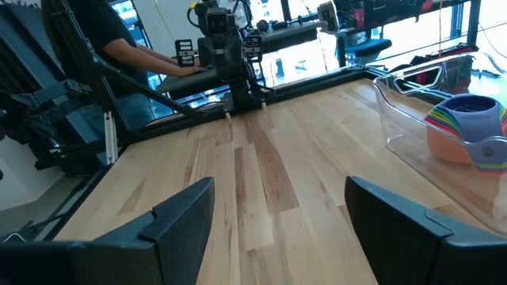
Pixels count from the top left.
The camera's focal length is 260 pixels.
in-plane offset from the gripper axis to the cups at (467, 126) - Right: 0.25 metres; down: 0.03 metres
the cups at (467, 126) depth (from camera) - 0.31 metres
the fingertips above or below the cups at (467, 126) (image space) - Below
